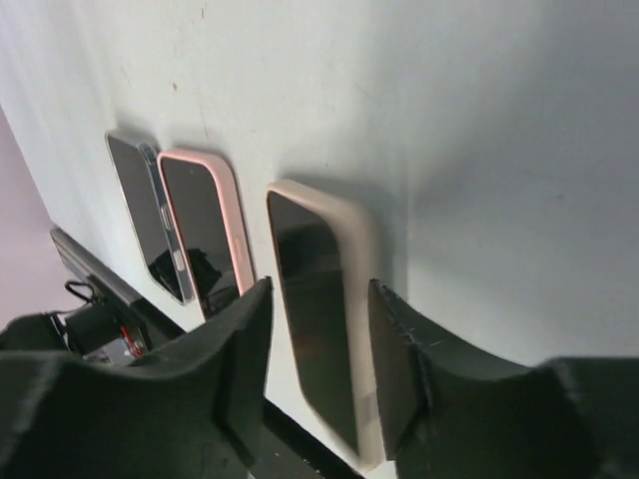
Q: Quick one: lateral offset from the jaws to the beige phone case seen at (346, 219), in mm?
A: right by 10 millimetres
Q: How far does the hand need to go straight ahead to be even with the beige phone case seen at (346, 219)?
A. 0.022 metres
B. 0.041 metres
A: A
